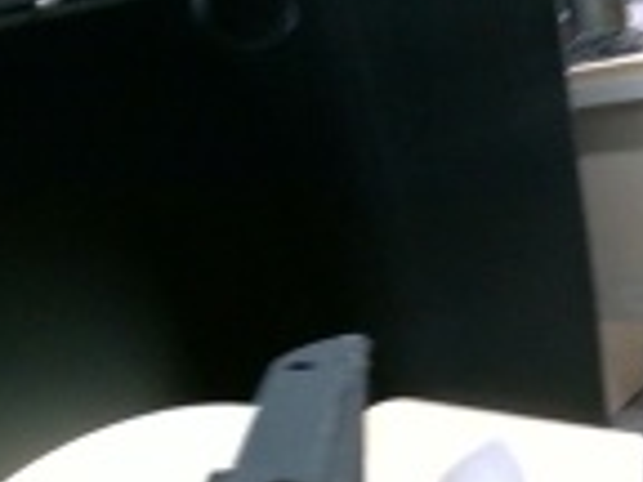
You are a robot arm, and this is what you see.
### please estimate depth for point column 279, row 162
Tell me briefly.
1.79 m.

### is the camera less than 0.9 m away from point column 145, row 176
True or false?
false

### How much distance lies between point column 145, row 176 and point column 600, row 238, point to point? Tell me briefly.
Estimated: 0.84 m.

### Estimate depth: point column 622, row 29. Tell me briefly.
Around 1.88 m.

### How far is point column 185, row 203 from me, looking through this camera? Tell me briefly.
Approximately 1.66 m.

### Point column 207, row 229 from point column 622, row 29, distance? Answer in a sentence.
I get 0.89 m.

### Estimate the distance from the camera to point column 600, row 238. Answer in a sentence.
Point column 600, row 238 sits about 1.81 m away.

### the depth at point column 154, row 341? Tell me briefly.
About 1.61 m from the camera.

